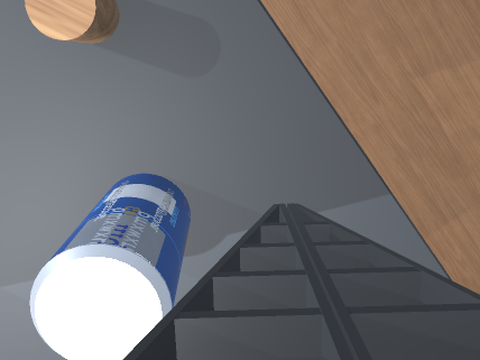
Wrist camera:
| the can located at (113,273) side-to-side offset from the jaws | 71 millimeters left |
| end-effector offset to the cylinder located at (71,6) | 105 millimeters left; 81 millimeters up; 112 millimeters forward |
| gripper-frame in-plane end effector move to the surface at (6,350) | 201 millimeters left; 179 millimeters down |
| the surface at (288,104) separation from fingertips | 168 millimeters |
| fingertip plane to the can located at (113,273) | 41 millimeters |
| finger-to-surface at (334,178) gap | 180 millimeters |
